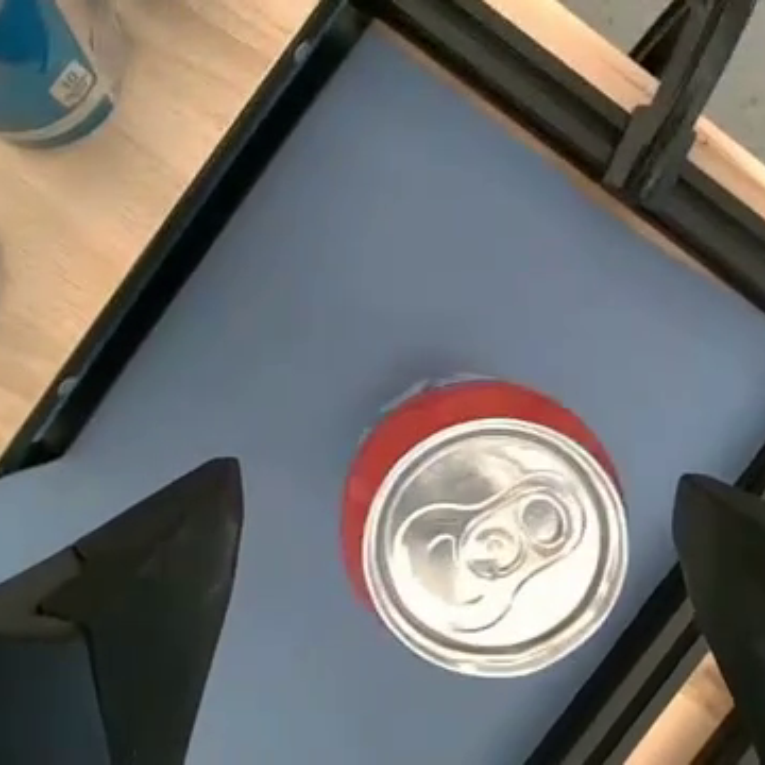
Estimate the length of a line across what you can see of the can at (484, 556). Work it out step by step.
True size: about 6.1 cm
Endpoints: (484, 379), (484, 674)
Size in the image = 674 - 379 = 295 px
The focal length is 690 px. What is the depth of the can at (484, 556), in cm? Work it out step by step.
Depth = focal length * true size / size in the image = 690 * 6.1 / 295 = 14.3 cm
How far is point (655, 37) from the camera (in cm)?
24.4
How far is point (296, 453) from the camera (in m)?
0.266
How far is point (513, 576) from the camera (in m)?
0.135
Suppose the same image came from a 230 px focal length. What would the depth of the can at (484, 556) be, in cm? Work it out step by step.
Depth = focal length * true size / size in the image = 230 * 6.1 / 295 = 4.8 cm
